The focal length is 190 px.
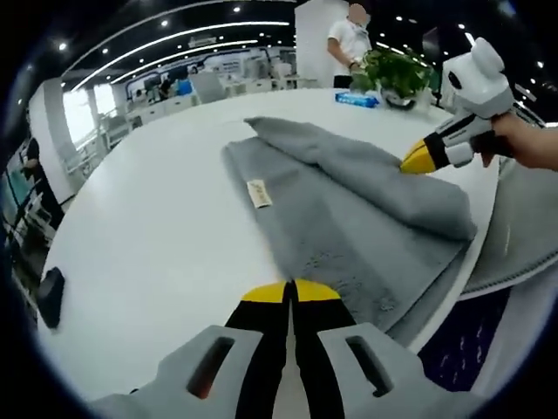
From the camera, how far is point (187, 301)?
11.0 centimetres

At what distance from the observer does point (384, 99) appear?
0.62 m

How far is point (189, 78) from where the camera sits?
3.794ft

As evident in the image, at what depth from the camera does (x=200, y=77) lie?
128.1cm

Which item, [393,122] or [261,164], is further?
[393,122]

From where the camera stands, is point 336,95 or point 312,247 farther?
point 336,95

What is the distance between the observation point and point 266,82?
7.723 ft

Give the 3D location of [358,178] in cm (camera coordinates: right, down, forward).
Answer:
(8.0, -2.7, 19.1)

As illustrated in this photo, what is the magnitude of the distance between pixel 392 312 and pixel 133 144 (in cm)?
75.8

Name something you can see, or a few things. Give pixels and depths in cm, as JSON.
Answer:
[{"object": "potted plant", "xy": [397, 77], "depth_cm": 51.0}, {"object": "blue packet", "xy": [356, 99], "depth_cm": 60.5}]

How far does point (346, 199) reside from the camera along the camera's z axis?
181 millimetres

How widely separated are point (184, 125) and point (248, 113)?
0.741ft

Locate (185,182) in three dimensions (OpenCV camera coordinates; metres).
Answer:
(-0.141, -0.028, 0.231)

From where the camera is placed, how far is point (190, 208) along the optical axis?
19.0 centimetres

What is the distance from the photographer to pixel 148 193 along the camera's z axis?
22.0 cm

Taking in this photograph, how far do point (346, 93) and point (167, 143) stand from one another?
0.70 m

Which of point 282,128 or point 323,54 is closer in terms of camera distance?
point 282,128

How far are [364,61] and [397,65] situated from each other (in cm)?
20.5
